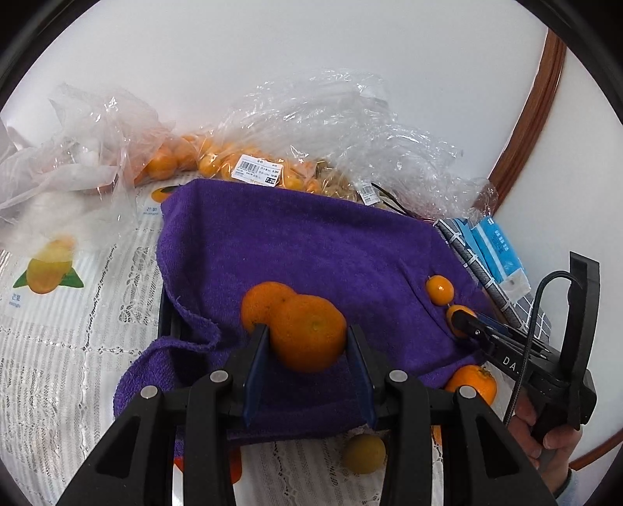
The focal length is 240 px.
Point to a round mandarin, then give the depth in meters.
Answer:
[309,332], 0.105 meters

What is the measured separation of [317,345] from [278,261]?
0.378 ft

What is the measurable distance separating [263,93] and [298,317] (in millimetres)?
329

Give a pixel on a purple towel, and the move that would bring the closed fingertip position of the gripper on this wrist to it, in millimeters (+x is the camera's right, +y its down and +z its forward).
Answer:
(311, 249), offset (4, -55, 104)

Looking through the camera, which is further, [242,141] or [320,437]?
[242,141]

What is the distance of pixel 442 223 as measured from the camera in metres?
0.31

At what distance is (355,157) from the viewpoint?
33.1cm

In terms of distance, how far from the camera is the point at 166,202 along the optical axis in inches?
7.45

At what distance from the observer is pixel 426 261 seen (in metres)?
0.28

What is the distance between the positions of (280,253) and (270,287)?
0.241 feet

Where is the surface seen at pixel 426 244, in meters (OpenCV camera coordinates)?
(0.163, -0.036, 0.299)

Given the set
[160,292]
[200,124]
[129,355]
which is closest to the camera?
[129,355]

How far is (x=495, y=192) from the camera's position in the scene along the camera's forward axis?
0.42m

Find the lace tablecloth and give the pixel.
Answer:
[65,350]

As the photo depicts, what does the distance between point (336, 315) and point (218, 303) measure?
0.289 feet

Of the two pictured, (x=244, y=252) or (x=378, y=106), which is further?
(x=378, y=106)

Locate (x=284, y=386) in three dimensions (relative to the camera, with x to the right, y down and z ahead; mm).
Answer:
(-15, 72, 136)

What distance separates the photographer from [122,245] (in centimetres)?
16.0

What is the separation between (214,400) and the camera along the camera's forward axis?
63mm

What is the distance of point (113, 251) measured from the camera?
0.15 meters
